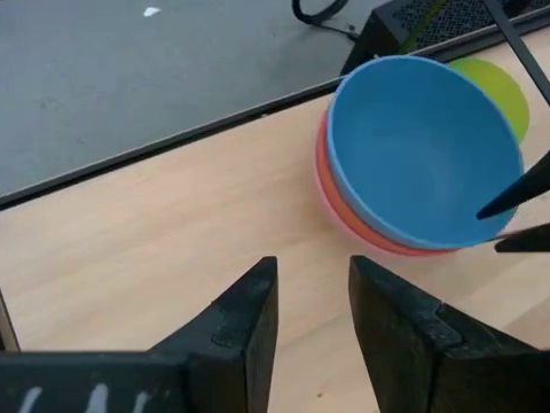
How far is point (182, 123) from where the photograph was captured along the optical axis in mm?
1288

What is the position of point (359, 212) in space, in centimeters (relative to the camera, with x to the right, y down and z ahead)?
(5.8, 0.4, 25.5)

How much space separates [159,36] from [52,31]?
1.186 feet

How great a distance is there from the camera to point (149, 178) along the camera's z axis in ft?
1.06

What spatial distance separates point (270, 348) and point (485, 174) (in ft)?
0.85

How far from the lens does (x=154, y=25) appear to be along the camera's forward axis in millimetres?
1366

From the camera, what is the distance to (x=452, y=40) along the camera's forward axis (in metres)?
0.45

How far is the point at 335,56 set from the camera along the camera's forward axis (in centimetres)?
143.7

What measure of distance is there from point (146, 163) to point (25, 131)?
113.7cm

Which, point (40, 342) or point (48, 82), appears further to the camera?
point (48, 82)

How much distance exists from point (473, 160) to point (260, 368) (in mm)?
278

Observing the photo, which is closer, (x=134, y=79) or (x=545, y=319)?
(x=545, y=319)

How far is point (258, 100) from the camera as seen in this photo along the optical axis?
4.424 ft

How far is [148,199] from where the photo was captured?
0.32 meters

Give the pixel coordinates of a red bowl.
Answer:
[355, 230]

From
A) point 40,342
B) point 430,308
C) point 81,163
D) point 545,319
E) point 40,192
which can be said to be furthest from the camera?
point 81,163

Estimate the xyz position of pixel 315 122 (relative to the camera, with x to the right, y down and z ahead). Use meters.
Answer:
(0.040, -0.082, 0.364)

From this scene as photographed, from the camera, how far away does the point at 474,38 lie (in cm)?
46.3
